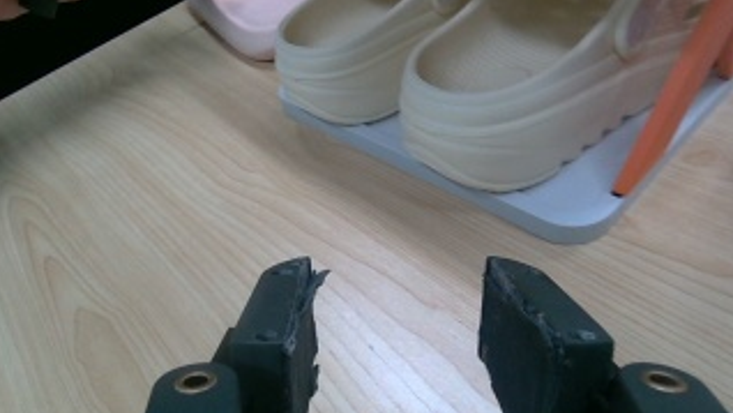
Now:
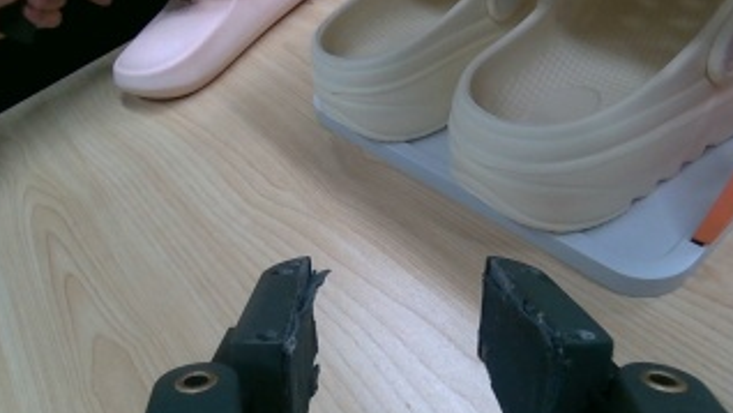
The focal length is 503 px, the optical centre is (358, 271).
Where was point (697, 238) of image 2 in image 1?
[615, 191]
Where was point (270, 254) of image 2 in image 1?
[243, 229]
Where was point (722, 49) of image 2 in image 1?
[624, 27]
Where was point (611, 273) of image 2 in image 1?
[545, 224]
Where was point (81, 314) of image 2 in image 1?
[62, 291]
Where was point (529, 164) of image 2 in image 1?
[468, 129]
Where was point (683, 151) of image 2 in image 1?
[602, 118]
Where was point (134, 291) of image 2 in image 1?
[113, 268]
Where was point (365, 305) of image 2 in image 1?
[330, 266]
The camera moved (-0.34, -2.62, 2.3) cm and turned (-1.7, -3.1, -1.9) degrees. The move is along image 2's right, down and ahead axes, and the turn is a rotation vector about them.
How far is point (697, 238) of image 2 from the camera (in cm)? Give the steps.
Match in image 1: (615, 191)
Lens distortion: small
Corrected for the turn = (615, 191) rotated by (1.7, 3.1, 1.9) degrees = (655, 182)
Disparity in y = 182 - 238 = -56 px
Pixels from centre = 182 - 271 = -89 px
Depth = (focal length × move down - pixels from centre × move ahead) / disparity = (503 × (-2.62) - (-89) × 2.3) / (-56) = (-1317.86 - (-204.7)) / (-56) = -1113.16 / (-56) = 19.9 cm
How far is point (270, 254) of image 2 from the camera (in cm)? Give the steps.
Match in image 1: (243, 229)
Lens distortion: small
Corrected for the turn = (243, 229) rotated by (1.7, 3.1, 1.9) degrees = (273, 211)
Disparity in y = 211 - 254 = -43 px
Pixels from centre = 211 - 271 = -60 px
Depth = (focal length × move down - pixels from centre × move ahead) / disparity = (503 × (-2.62) - (-60) × 2.3) / (-43) = (-1317.86 - (-138)) / (-43) = -1179.86 / (-43) = 27.4 cm
